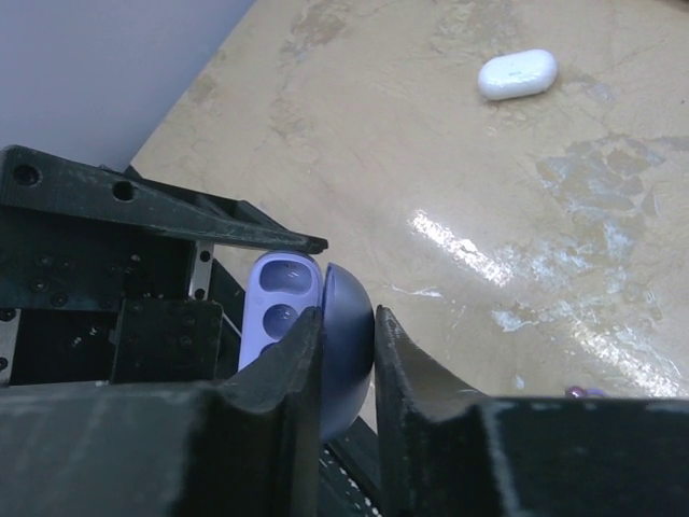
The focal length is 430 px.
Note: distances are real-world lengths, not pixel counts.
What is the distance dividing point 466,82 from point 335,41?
188 mm

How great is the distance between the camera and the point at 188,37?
23.48 inches

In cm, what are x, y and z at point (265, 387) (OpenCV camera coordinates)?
(-1.6, 2.3, 7.9)

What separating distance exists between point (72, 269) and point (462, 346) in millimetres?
274

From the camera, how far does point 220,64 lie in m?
0.60

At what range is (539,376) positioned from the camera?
1.029ft

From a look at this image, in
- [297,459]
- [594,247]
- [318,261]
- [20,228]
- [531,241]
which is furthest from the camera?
[318,261]

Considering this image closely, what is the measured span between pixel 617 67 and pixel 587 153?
8.4cm

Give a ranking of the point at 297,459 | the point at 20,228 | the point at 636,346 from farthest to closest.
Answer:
the point at 636,346 > the point at 20,228 > the point at 297,459

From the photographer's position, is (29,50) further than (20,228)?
Yes

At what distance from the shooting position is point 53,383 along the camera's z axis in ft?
0.58

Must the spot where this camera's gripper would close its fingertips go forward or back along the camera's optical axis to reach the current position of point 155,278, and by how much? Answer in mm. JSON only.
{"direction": "forward", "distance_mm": 55}

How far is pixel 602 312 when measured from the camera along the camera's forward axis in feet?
1.01

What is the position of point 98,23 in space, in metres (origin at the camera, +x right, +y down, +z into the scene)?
(-0.318, -0.302, 0.522)

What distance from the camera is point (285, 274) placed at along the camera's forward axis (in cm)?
15.4

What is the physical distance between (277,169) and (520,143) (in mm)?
261

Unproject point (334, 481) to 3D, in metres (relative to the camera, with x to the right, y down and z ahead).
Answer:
(-0.016, 0.181, 0.351)

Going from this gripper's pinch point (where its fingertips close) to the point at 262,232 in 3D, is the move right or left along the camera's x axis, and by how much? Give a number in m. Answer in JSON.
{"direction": "left", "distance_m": 0.033}

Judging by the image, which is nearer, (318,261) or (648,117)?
(648,117)

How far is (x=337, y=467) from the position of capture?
35.4 cm

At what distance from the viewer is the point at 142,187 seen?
0.16 m

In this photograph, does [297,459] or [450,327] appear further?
[450,327]

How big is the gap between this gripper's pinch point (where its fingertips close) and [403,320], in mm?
228

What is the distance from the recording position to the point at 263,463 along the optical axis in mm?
53

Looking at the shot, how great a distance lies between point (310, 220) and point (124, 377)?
0.28 meters

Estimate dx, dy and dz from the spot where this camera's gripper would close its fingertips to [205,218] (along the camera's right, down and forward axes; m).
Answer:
(-0.056, -0.036, 0.013)
